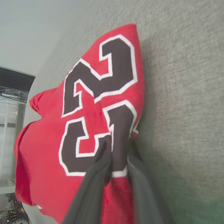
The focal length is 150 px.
I want to know how far point (177,214) is from the camera. [centimetres] A rough figure will do.
The camera sees point (177,214) at a depth of 8 cm.
Find the distance between the garment at (48,149) and the camera. [centimetres] A rough figure will do.
In camera coordinates, the garment at (48,149) has a depth of 14 cm.
How far away from the viewer does point (1,15) sit in centimetres? A rough figure will do.
The depth of point (1,15) is 69 cm.
I'd like the distance from the camera to point (8,114). [centimetres] A rough figure will do.
Point (8,114) appears at a camera distance of 270 cm.
Which is closer: point (163,97), point (196,171)?
Checking point (163,97) against point (196,171), the one with less depth is point (196,171).
